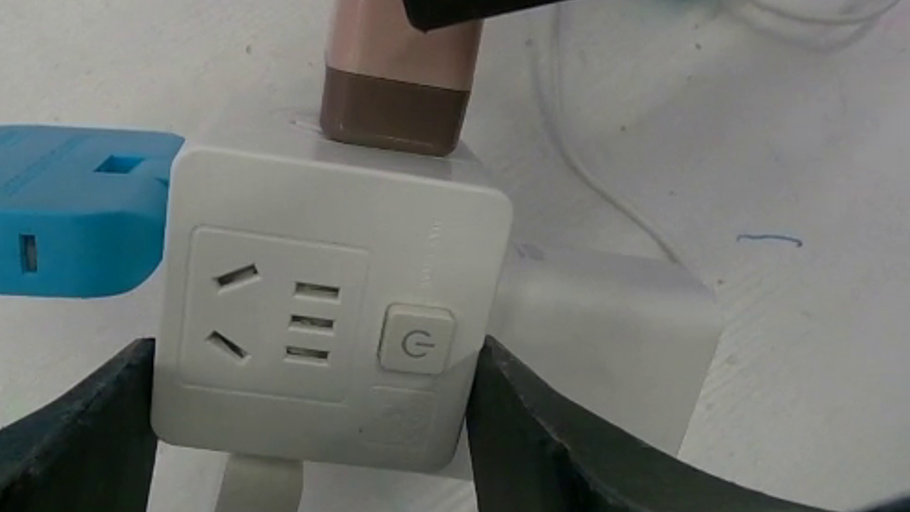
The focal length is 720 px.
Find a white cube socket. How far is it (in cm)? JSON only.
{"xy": [333, 270], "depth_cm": 12.4}
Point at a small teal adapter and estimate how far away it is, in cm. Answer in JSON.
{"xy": [21, 211], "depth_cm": 12.2}
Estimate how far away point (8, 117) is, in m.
0.273
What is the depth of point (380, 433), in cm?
13.5
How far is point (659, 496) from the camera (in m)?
0.072
